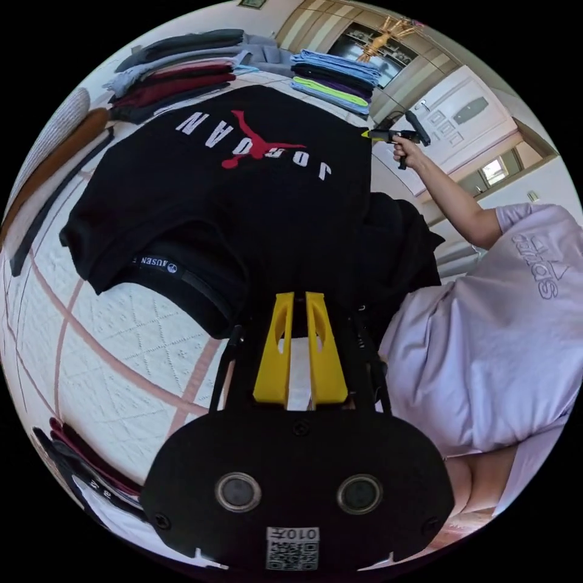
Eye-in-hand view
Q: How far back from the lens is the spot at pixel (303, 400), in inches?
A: 8.4 inches
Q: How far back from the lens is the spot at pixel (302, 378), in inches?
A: 8.6 inches
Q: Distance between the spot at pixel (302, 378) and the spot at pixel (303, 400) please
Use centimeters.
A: 3.3 centimeters
